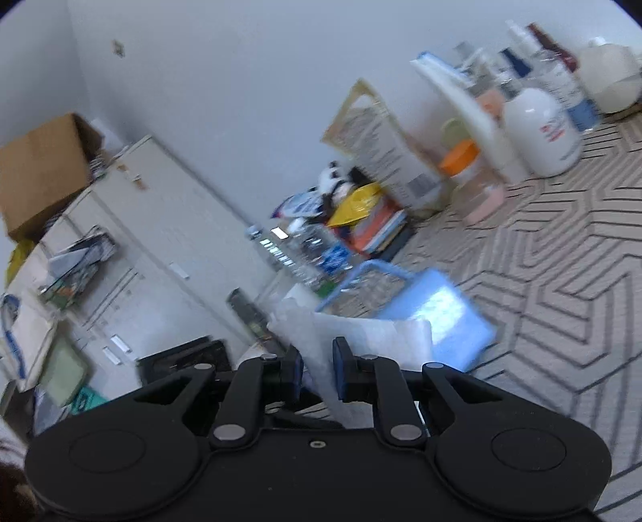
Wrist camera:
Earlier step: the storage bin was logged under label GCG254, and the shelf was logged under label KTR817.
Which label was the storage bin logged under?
The storage bin was logged under label GCG254.
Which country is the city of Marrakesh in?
Marrakesh is in Morocco.
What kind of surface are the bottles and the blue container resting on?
A patterned surface with dark geometric lines
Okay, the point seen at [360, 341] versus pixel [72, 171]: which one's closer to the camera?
Going with the point seen at [360, 341].
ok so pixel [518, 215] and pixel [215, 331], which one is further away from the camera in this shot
I think pixel [215, 331].
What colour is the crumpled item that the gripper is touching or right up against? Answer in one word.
White
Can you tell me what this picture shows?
A black gripper reaches toward a whitish, translucent crumpled item beside a blue container, with bottles and packages lined up along a wall and a white cabinet with a cardboard box on top.
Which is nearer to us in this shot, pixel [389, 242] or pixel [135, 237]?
Pixel [389, 242] is closest.
